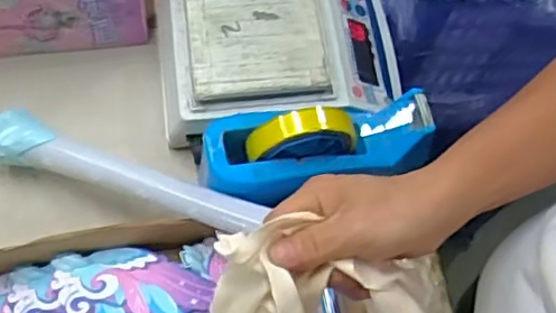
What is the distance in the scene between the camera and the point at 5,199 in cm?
61.7

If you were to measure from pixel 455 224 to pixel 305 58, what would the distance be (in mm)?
246

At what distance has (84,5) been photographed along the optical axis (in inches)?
24.56

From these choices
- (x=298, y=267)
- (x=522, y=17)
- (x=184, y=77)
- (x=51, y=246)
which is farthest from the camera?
(x=522, y=17)

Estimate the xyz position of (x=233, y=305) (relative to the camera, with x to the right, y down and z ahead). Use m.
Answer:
(-0.029, 0.097, 0.429)

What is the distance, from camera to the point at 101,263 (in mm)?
569

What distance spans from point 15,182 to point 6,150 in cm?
4.2

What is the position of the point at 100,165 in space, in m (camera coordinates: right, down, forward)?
(-0.156, 0.008, 0.569)

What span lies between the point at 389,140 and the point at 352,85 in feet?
0.288

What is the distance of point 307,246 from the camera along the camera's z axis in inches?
15.82

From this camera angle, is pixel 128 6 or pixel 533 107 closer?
pixel 533 107

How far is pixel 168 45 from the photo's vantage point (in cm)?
66.8

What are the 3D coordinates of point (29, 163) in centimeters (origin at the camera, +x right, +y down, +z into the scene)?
(-23.0, 0.6, 59.6)

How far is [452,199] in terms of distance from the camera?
0.422 metres

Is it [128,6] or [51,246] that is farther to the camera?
[128,6]

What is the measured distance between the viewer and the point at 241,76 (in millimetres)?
606

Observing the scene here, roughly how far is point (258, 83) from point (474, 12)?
9.22 inches

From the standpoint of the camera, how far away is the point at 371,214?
0.398 m

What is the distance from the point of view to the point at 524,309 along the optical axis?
406 mm

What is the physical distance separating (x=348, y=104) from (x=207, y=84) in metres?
0.131

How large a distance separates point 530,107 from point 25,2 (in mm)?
443

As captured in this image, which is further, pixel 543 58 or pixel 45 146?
pixel 543 58

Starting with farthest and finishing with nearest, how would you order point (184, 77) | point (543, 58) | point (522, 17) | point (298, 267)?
point (543, 58) > point (522, 17) > point (184, 77) > point (298, 267)
